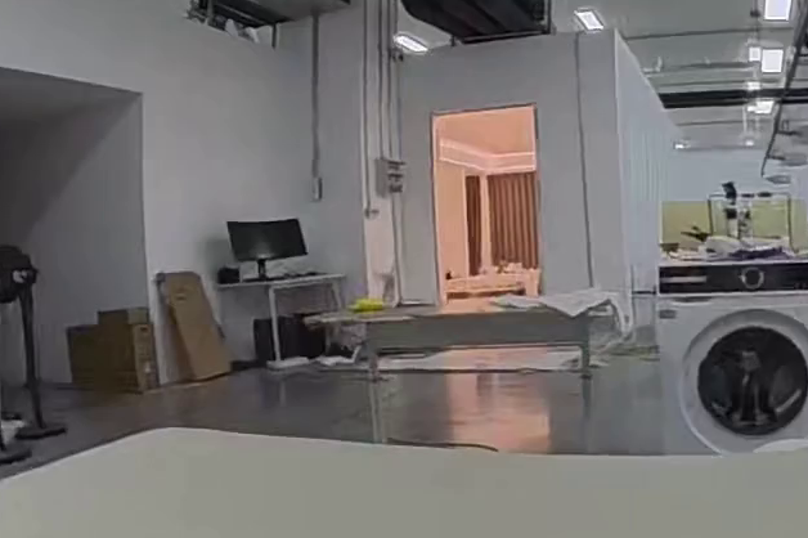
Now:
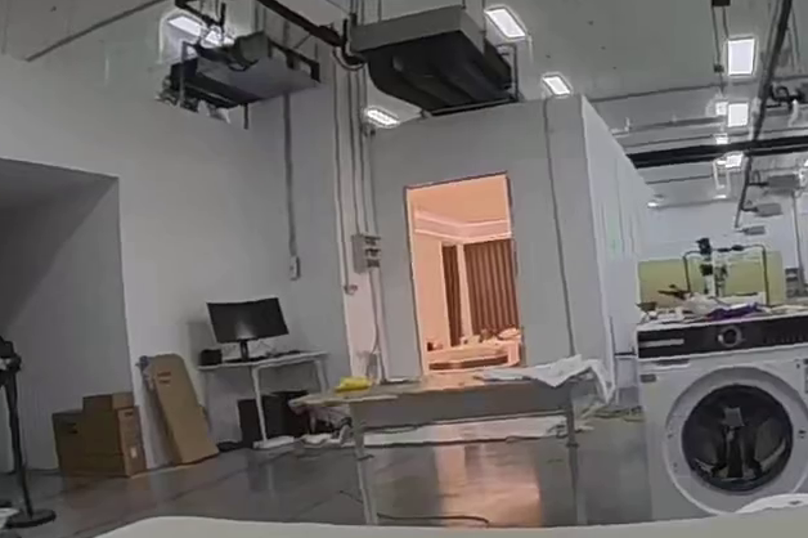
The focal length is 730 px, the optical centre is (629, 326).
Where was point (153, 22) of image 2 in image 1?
out of view
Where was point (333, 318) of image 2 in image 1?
[353, 241]
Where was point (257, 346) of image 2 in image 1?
[275, 266]
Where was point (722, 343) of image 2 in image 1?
[744, 283]
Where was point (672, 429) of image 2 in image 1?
[688, 367]
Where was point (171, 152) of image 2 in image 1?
[197, 70]
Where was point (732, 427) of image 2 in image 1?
[748, 371]
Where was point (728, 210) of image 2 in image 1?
[755, 157]
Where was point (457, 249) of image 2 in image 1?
[481, 178]
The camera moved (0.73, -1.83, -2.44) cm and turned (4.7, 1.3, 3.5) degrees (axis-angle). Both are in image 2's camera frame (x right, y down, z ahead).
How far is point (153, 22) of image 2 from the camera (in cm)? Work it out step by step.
Match in image 1: out of view, so can't triangulate
Estimated depth ≈ 715.0 cm
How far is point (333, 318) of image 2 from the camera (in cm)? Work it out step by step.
Match in image 1: (353, 241)
Lens distortion: too large to triangulate
Estimated depth ≈ 677.1 cm
